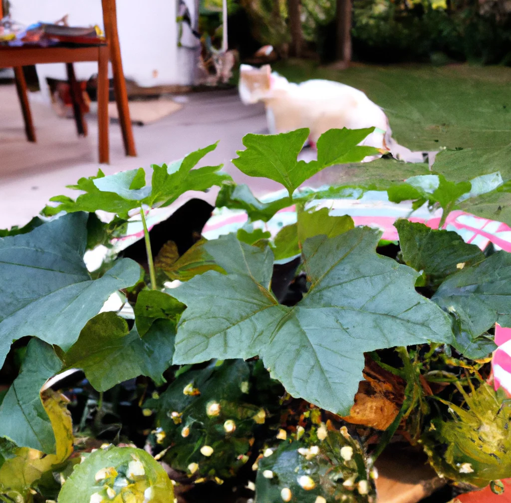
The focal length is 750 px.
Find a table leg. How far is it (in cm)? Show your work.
Position in the image: (103, 105)
Edge pixels: (102, 45), (103, 163)
Apparent span = √((103 - 102)² + (163 - 45)²) = 118 px
True span ≈ 45.6 cm
Depth = focal length · true span / apparent span = 750 · 45.6 / 118 = 289.8 cm
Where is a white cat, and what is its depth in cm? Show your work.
Position in the image: (313, 106)
Edge pixels: (239, 84), (389, 128)
Apparent span = √((389 - 239)² + (128 - 84)²) = 156 px
True span ≈ 36.8 cm
Depth = focal length · true span / apparent span = 750 · 36.8 / 156 = 176.9 cm
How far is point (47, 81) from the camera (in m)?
2.93
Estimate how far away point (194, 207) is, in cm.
174.3
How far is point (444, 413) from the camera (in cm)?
154.5
